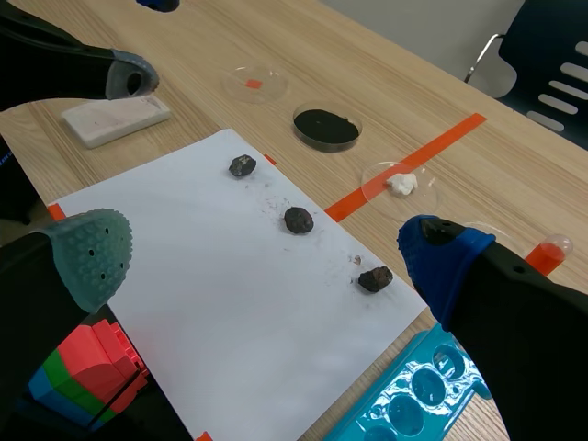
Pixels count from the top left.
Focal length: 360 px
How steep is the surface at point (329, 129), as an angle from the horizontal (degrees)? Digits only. 3
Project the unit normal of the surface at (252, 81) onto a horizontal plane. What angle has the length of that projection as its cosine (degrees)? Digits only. 90
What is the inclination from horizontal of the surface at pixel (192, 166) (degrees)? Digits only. 1
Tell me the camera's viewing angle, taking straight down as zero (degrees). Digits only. 39
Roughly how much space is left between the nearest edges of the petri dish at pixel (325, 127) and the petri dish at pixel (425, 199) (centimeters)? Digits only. 3.6
